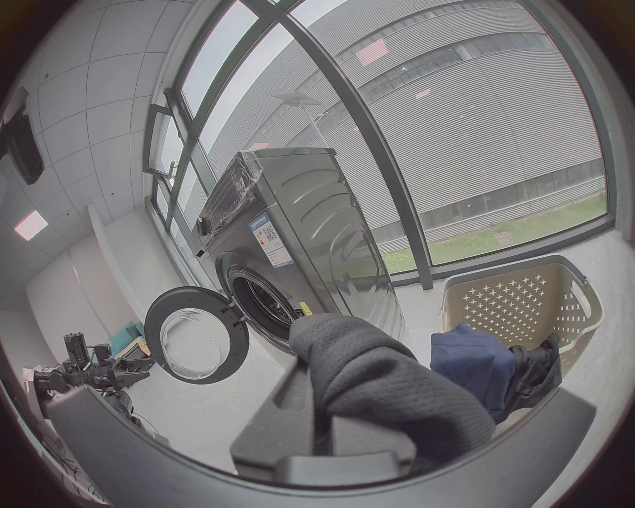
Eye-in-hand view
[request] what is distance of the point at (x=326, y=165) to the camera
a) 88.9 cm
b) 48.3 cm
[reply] b) 48.3 cm
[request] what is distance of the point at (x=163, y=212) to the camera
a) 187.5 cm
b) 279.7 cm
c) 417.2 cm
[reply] b) 279.7 cm
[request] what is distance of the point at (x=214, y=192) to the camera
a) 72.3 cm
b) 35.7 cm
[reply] b) 35.7 cm
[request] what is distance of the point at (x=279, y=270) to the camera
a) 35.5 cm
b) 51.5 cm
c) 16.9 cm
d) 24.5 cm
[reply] a) 35.5 cm
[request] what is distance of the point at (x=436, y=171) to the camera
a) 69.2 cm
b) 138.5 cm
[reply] a) 69.2 cm
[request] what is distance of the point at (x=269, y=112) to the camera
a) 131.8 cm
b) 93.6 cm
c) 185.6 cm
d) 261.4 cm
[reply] b) 93.6 cm
